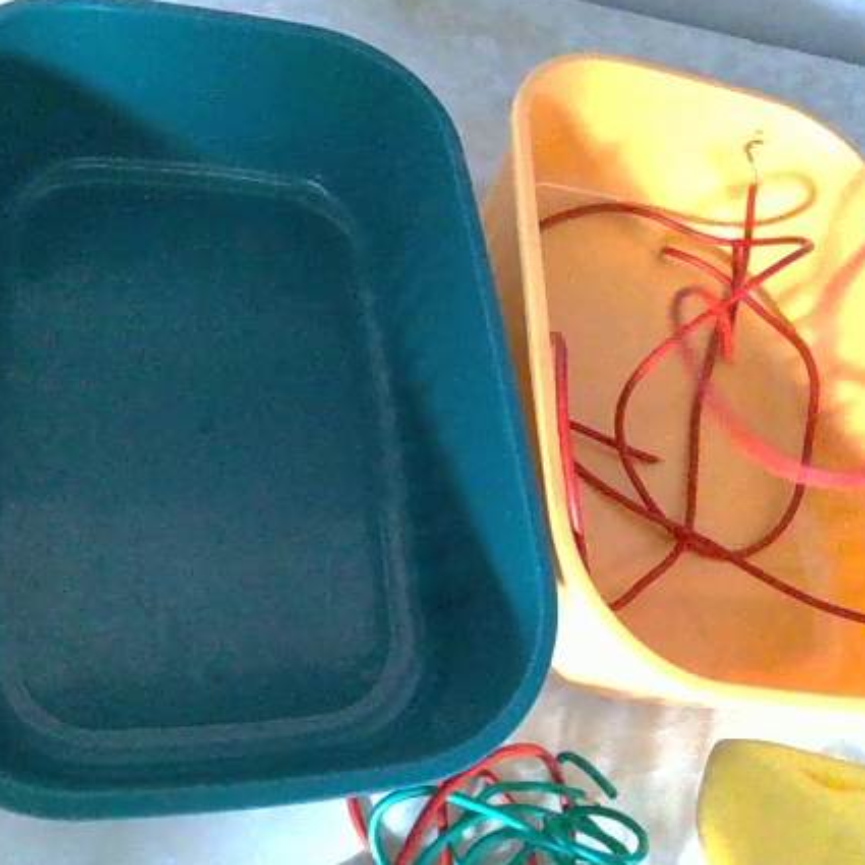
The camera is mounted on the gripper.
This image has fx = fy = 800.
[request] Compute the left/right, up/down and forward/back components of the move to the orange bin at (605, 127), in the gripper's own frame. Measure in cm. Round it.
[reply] right 11 cm, then up 6 cm, then forward 29 cm
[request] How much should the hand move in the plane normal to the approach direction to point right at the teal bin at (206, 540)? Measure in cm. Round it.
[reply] left 4 cm, then down 6 cm
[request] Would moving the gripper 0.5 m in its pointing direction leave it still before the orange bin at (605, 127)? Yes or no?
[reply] no
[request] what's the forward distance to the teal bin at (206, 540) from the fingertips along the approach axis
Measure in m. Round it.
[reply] about 0.15 m
